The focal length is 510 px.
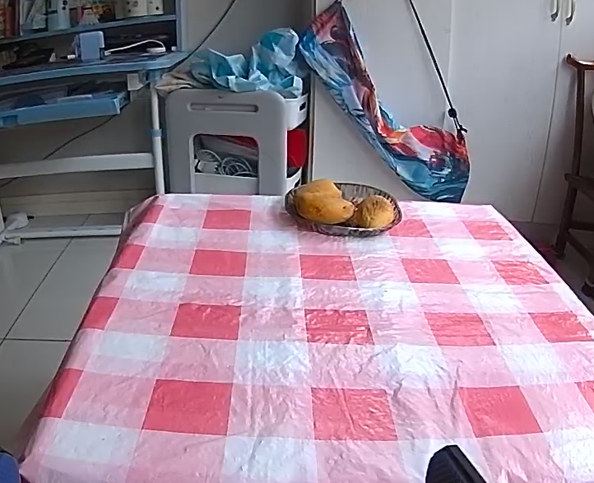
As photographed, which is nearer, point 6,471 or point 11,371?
point 6,471

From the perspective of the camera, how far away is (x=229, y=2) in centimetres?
145.7

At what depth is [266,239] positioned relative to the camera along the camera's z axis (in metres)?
0.57

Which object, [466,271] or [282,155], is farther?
[282,155]

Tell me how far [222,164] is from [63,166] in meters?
0.49

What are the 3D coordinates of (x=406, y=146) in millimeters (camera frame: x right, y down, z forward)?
(311, -272, 1400)

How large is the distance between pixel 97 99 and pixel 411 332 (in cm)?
90.6

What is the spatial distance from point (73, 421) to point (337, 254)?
0.33 metres

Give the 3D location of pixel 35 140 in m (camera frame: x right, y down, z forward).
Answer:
(-0.866, -0.368, 1.535)

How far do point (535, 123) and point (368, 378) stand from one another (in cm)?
141.2

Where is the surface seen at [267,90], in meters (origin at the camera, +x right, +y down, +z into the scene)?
(-0.067, -0.398, 1.291)

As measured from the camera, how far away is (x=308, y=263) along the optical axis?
1.729 feet

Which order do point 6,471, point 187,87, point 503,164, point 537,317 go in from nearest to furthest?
point 6,471 < point 537,317 < point 187,87 < point 503,164

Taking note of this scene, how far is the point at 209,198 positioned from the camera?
26.53 inches

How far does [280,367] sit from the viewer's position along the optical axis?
1.209 ft

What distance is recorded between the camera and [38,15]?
1315 millimetres

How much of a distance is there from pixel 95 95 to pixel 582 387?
1.08 m

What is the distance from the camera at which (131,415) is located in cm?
30.6

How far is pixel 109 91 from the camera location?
3.564 ft

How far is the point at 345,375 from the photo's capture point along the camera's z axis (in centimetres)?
36.6

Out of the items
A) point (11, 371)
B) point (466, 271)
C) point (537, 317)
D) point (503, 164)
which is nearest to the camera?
point (537, 317)

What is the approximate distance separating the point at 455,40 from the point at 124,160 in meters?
1.03

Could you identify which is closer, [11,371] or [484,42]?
[11,371]
